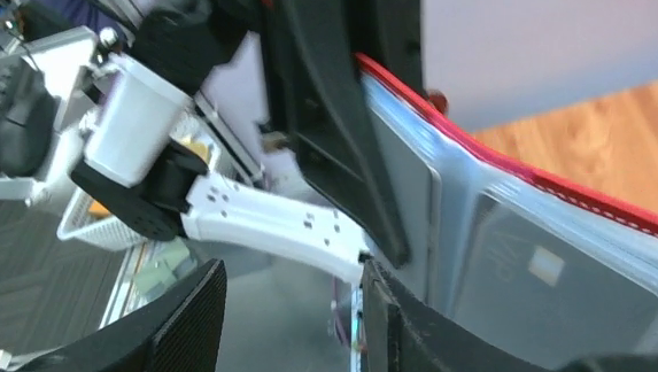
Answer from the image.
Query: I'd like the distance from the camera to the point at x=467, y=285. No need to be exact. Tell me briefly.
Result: Depth: 17 cm.
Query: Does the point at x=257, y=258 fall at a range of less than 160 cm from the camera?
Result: yes
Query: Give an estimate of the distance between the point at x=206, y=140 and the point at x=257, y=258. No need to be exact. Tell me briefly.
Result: approx 20 cm
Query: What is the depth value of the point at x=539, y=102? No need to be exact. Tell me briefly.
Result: Looks like 73 cm.
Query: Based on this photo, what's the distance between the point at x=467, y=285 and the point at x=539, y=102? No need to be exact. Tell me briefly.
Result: ~64 cm
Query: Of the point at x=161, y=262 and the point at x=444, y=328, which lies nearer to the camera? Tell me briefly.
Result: Should be the point at x=444, y=328.
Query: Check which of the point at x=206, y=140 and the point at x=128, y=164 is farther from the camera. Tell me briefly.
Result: The point at x=206, y=140 is more distant.
